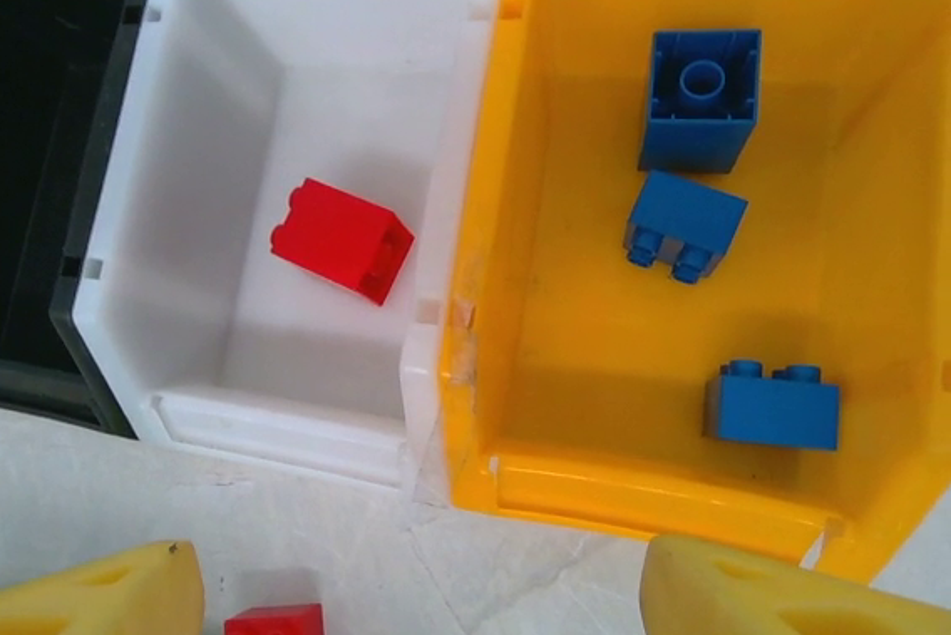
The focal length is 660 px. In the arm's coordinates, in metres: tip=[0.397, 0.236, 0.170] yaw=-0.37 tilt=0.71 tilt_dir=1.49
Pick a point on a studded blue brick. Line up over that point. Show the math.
Studded blue brick: at (702, 114)
Spot straight below the gripper: (510, 518)
Gap right in the image ≈ 0.067 m
Gap up in the image ≈ 0.124 m
Image right, in the arm's axes = (cos(yaw), sin(yaw)) = (cos(-0.37), sin(-0.37)) = (0.932, -0.362)
Image up, in the arm's axes = (-sin(yaw), cos(yaw)) = (0.362, 0.932)
Move = gap right × image right + gap up × image up = 0.067 × (0.932, -0.362) + 0.124 × (0.362, 0.932) = (0.107, 0.091) m
New position = tip + move = (0.397, 0.236) + (0.107, 0.091) = (0.504, 0.327) m
Distance to move = √(0.107² + 0.091²) = 0.140 m
Lined up already (within 0.02 m)? 0.140 ≥ 0.02, so no
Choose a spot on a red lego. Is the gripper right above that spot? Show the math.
Red lego: at (337, 235)
Spot straight below the gripper: (510, 518)
Gap right in the image ≈ -0.059 m
Gap up in the image ≈ 0.098 m
Image right, in the arm's axes = (cos(yaw), sin(yaw)) = (cos(-0.37), sin(-0.37)) = (0.932, -0.362)
Image up, in the arm's axes = (-sin(yaw), cos(yaw)) = (0.362, 0.932)
Move = gap right × image right + gap up × image up = -0.059 × (0.932, -0.362) + 0.098 × (0.362, 0.932) = (-0.020, 0.113) m
New position = tip + move = (0.397, 0.236) + (-0.020, 0.113) = (0.377, 0.349) m
Distance to move = √((-0.020)² + 0.113²) = 0.115 m
Lined up (within 0.02 m)? 0.115 ≥ 0.02, so no
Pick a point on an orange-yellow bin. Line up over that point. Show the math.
Orange-yellow bin: at (581, 356)
Spot straight below the gripper: (510, 518)
Gap right in the image ≈ 0.024 m
Gap up in the image ≈ 0.054 m
Image right, in the arm's axes = (cos(yaw), sin(yaw)) = (cos(-0.37), sin(-0.37)) = (0.932, -0.362)
Image up, in the arm's axes = (-sin(yaw), cos(yaw)) = (0.362, 0.932)
Move = gap right × image right + gap up × image up = 0.024 × (0.932, -0.362) + 0.054 × (0.362, 0.932) = (0.042, 0.042) m
New position = tip + move = (0.397, 0.236) + (0.042, 0.042) = (0.439, 0.278) m
Distance to move = √(0.042² + 0.042²) = 0.059 m
Lined up already (within 0.02 m)? 0.059 ≥ 0.02, so no
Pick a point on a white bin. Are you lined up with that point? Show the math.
White bin: at (310, 47)
Spot straight below the gripper: (510, 518)
Gap right in the image ≈ -0.075 m
Gap up in the image ≈ 0.186 m
Image right, in the arm's axes = (cos(yaw), sin(yaw)) = (cos(-0.37), sin(-0.37)) = (0.932, -0.362)
Image up, in the arm's axes = (-sin(yaw), cos(yaw)) = (0.362, 0.932)
Move = gap right × image right + gap up × image up = -0.075 × (0.932, -0.362) + 0.186 × (0.362, 0.932) = (-0.003, 0.201) m
New position = tip + move = (0.397, 0.236) + (-0.003, 0.201) = (0.394, 0.437) m
Distance to move = √((-0.003)² + 0.201²) = 0.201 m
Lined up (within 0.02 m)? 0.201 ≥ 0.02, so no
